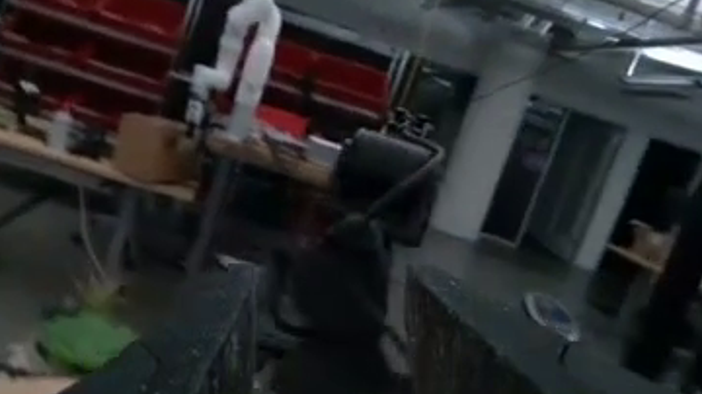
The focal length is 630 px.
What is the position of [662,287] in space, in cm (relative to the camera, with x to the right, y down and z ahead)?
(35.2, 10.3, 76.5)

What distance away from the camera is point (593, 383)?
68 mm

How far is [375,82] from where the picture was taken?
4.157m

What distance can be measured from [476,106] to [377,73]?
1.023m

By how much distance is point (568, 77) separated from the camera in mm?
4914

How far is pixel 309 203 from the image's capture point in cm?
344.2

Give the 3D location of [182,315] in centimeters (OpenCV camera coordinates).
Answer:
(-2.2, 1.5, 8.1)

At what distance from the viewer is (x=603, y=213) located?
16.517 ft

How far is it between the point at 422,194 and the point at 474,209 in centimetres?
452.3

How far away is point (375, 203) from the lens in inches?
18.28

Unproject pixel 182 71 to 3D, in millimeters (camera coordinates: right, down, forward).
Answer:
(-980, -728, 3556)

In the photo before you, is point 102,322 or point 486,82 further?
point 486,82

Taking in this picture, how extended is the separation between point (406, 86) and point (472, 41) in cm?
76.9

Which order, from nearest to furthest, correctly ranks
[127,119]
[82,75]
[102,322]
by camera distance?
[102,322] < [127,119] < [82,75]

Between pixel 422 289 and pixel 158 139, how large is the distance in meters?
2.479

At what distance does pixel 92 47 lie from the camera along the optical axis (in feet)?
11.319

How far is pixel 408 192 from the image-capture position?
479 millimetres

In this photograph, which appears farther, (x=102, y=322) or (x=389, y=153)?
(x=102, y=322)

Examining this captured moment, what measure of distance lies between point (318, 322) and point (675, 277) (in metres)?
0.482

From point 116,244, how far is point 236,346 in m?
2.952

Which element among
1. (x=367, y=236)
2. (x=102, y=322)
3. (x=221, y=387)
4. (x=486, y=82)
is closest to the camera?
(x=221, y=387)

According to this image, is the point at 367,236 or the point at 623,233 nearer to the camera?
the point at 367,236

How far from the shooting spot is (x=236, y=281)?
95 millimetres
